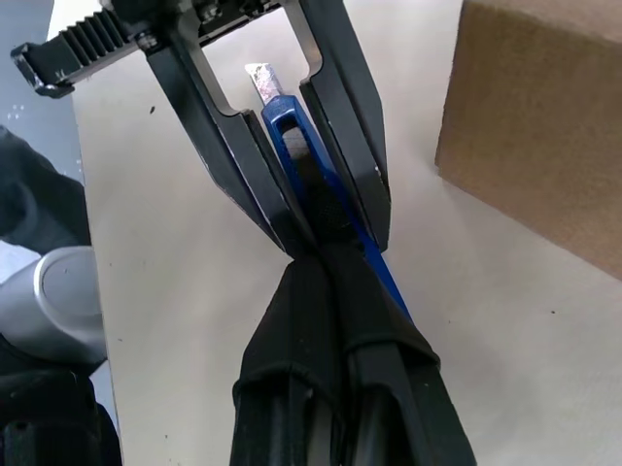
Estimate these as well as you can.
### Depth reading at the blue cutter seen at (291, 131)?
11.8 centimetres.

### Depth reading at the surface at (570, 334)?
10.9 centimetres.

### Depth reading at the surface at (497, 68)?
7.8 centimetres.

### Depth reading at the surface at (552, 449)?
10.0 centimetres.

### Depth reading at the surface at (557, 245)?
11.7 centimetres.

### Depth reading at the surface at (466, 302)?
11.9 centimetres.

